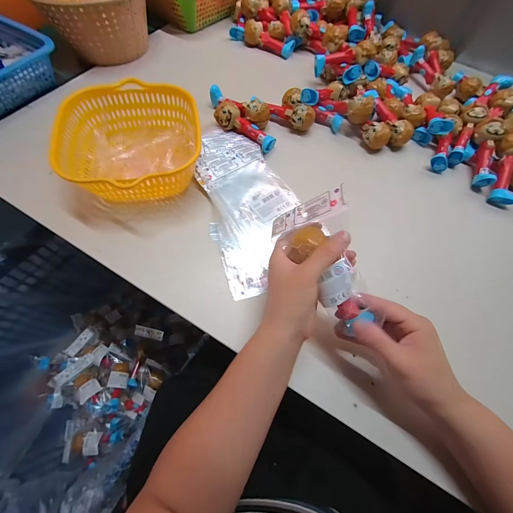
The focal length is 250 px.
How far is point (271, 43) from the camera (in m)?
0.584
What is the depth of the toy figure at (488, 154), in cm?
45.4
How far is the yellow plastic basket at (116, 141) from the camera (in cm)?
38.8
